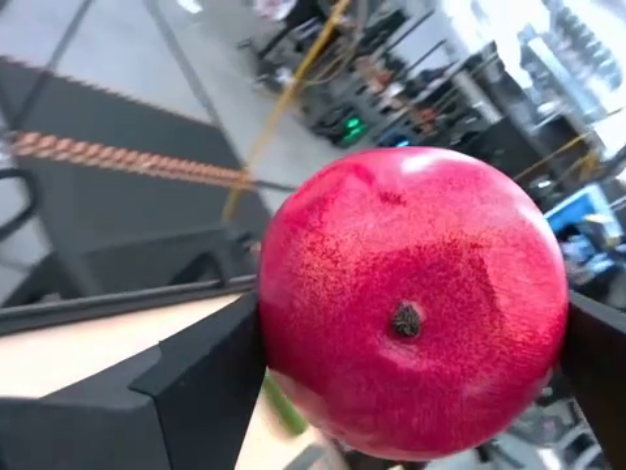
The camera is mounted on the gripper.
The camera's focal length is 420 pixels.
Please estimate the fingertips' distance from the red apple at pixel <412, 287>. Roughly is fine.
1 inch
